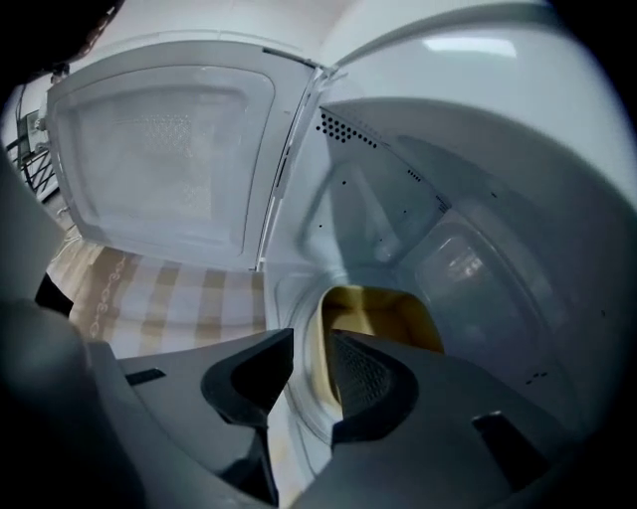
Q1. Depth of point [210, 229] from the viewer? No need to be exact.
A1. 6 inches.

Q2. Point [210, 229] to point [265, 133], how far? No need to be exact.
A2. 5 inches.

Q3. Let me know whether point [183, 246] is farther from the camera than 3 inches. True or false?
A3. True.

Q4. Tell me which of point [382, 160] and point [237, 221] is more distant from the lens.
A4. Point [237, 221].

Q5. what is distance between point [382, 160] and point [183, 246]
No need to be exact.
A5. 10 inches.

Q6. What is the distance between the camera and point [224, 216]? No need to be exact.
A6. 6 inches.

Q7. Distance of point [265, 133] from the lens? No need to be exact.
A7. 4 inches.

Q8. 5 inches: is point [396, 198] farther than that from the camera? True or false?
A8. True.

